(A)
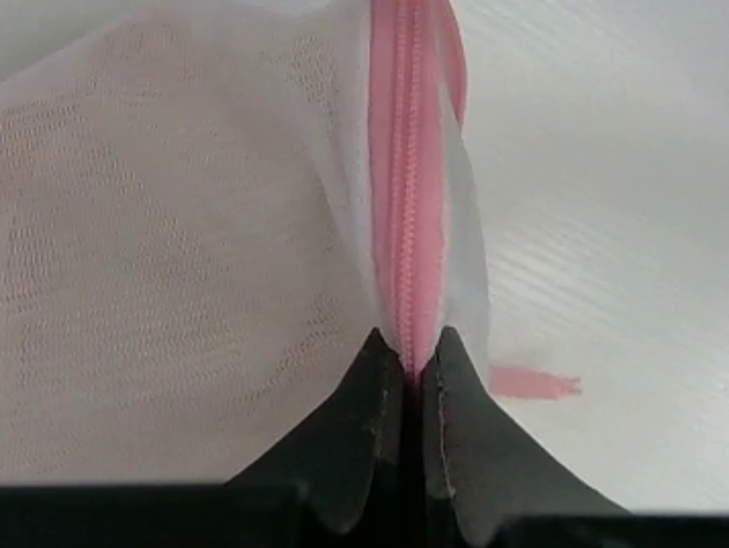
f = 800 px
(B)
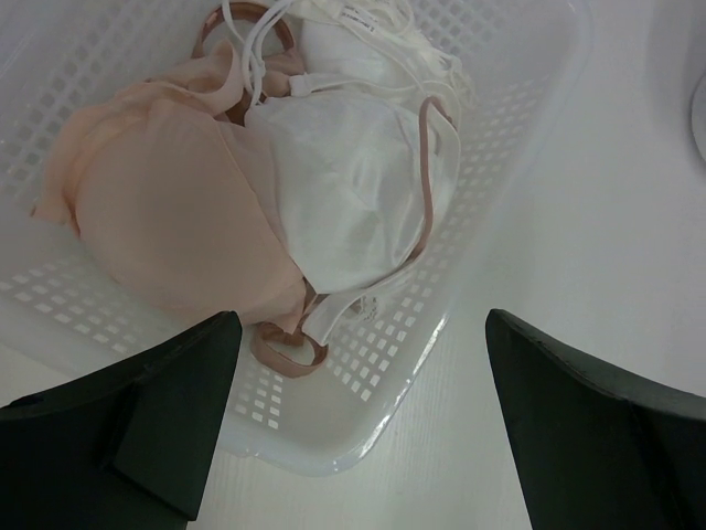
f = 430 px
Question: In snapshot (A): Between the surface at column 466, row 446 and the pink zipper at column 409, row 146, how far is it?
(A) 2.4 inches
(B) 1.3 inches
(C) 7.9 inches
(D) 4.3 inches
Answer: (A)

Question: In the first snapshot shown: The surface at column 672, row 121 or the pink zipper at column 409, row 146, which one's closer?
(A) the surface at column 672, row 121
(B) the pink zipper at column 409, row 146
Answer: (B)

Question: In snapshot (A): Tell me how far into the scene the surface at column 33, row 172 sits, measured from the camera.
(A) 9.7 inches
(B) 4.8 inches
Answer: (A)

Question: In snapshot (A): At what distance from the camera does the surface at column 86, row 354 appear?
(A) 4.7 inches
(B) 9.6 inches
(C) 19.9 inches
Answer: (B)

